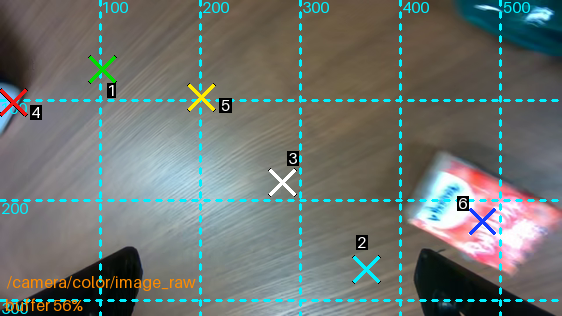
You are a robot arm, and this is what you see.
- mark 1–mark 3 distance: 8.5 inches
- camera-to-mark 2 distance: 9.5 inches
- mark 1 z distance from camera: 11.3 inches
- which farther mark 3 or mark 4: mark 4
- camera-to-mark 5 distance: 10.2 inches
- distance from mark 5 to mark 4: 9.5 inches
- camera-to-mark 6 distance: 6.9 inches
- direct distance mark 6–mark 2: 4.0 inches
